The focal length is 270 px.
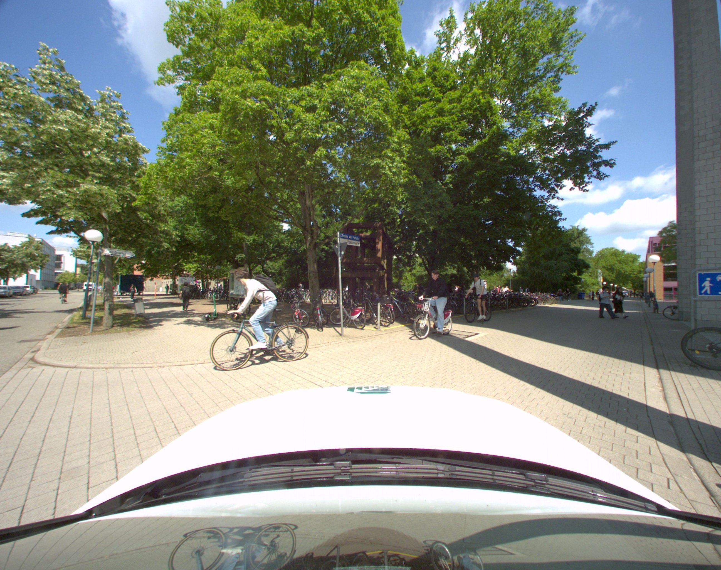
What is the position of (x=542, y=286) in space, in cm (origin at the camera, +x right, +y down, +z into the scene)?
(2822, 54, 4311)

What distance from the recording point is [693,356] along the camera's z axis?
5.54m

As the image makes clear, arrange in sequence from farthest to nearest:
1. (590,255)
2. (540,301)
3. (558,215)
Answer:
(590,255)
(540,301)
(558,215)

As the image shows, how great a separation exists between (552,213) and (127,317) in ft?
77.8

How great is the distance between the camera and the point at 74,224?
54.4 feet

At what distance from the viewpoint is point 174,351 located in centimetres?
594

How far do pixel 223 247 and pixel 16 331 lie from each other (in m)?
9.63

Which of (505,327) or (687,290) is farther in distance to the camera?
(505,327)

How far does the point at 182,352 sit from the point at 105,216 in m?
6.55

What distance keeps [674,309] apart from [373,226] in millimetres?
15583

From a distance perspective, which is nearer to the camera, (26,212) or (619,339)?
(619,339)

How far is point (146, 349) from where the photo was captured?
20.3 feet

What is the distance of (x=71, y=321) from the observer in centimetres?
1043

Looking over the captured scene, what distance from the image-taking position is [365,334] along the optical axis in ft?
25.5

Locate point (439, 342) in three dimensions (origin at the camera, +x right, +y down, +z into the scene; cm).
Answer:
(186, 148, 681)

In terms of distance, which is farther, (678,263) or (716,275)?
(678,263)

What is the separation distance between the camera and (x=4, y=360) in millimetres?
5453

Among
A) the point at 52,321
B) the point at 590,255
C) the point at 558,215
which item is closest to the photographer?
the point at 52,321

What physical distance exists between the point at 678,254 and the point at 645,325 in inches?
191

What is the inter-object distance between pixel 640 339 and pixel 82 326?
17.4m

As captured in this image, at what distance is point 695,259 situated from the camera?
8992 millimetres

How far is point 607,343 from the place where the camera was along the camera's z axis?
6941 millimetres

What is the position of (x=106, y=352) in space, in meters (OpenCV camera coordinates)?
(-5.65, 1.48, 5.88)
